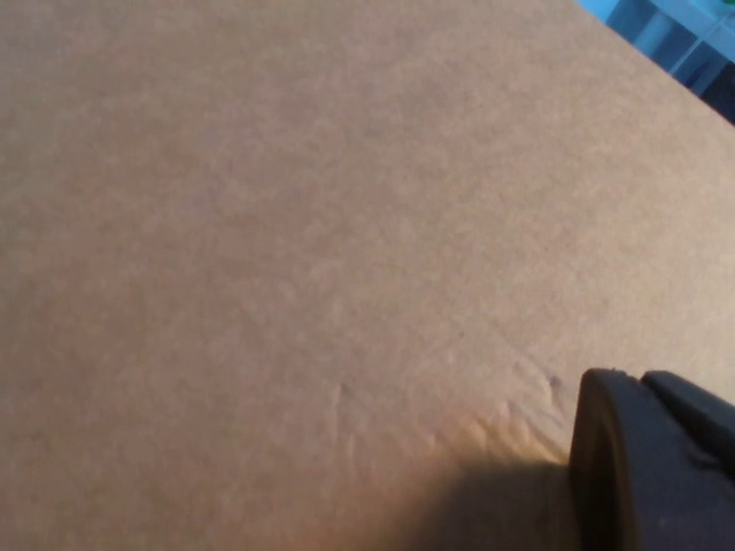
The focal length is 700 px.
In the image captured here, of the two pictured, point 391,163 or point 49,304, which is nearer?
point 49,304

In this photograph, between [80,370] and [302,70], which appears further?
[302,70]

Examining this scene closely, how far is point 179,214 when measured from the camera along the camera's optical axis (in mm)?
265

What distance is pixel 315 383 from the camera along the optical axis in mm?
242

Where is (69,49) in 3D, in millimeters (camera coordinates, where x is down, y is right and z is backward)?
(-99, -124, -299)

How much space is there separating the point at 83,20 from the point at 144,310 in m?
0.155

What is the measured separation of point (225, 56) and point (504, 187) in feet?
0.473

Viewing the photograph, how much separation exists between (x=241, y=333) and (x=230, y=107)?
0.114m

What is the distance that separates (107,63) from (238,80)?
0.182 feet

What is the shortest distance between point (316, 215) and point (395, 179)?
0.154 feet

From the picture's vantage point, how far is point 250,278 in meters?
0.258

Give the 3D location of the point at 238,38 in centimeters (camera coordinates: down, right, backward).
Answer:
(-11.7, -6.0, -33.7)

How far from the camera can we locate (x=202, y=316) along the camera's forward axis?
24.4 centimetres

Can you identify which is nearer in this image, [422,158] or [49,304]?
[49,304]

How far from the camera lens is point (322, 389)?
24.2cm

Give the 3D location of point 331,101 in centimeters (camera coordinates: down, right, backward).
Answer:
(-8.6, -1.5, -33.1)

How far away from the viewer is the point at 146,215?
26.1 centimetres

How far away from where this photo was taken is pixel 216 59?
1.061ft

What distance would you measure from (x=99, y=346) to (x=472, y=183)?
18.2cm

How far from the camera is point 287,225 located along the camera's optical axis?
0.278 metres

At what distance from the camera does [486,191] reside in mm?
327
